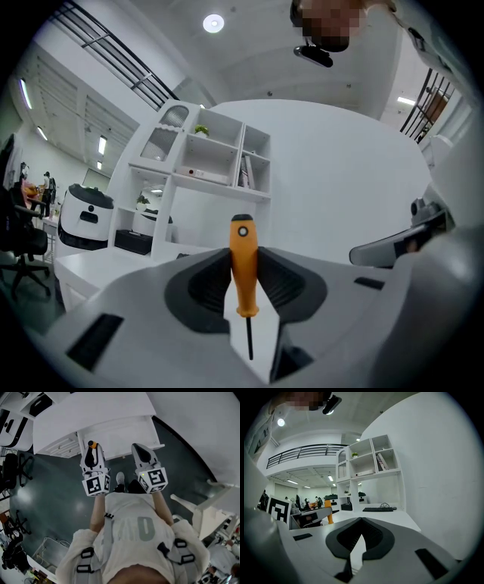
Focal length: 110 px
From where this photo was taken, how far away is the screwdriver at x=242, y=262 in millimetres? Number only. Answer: 96
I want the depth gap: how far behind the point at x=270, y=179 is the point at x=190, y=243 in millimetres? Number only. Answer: 375
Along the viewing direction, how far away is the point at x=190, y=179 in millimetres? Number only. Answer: 642
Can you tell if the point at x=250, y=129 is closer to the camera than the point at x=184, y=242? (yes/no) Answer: yes
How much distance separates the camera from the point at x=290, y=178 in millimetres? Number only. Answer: 1051
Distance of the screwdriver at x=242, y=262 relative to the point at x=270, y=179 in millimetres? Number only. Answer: 812
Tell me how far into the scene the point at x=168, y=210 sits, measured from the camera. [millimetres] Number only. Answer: 663
